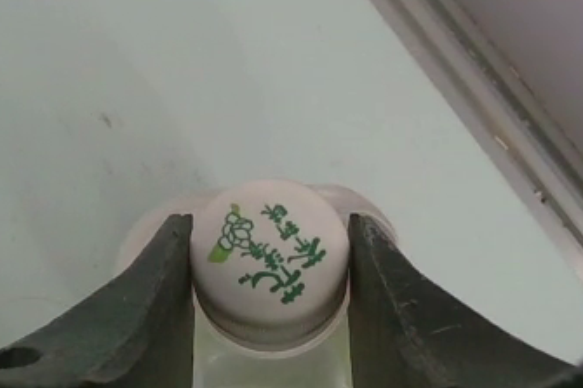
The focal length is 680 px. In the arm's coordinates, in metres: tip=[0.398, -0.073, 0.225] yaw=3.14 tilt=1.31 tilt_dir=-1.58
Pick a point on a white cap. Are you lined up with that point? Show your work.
White cap: at (270, 247)
Where the gripper would land, going straight down: (275, 232)
Error right in the image ≈ -0.001 m
Error up in the image ≈ -0.008 m
Image right, in the arm's axes = (cos(yaw), sin(yaw)) = (cos(3.14), sin(3.14)) = (-1.000, 0.002)
Image up, in the arm's axes = (-sin(yaw), cos(yaw)) = (-0.002, -1.000)
Move = error right * image right + error up * image up = -0.001 * (-1.000, 0.002) + (-0.008) * (-0.002, -1.000) = (0.001, 0.008) m
Goal = tip + move = (0.398, -0.073) + (0.001, 0.008) = (0.399, -0.065) m
Distance to move = sqrt(0.001^2 + 0.008^2) = 0.008 m
Lined up (within 0.02 m)? 0.008 < 0.02, so yes
